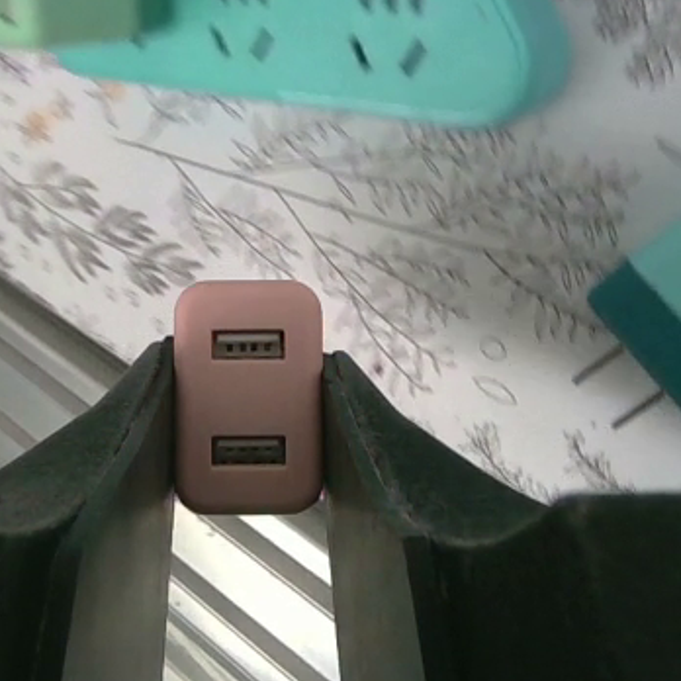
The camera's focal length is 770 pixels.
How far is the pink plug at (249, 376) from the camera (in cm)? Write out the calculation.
Real span ≈ 3.9 cm
Endpoints: (249, 280), (249, 513)
Apparent span = 513 - 280 = 233 px
Depth = focal length * real span / apparent span = 770 * 3.9 / 233 = 12.9 cm
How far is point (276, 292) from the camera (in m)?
0.132
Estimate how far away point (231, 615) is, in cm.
26.2
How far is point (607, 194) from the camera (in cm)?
18.4
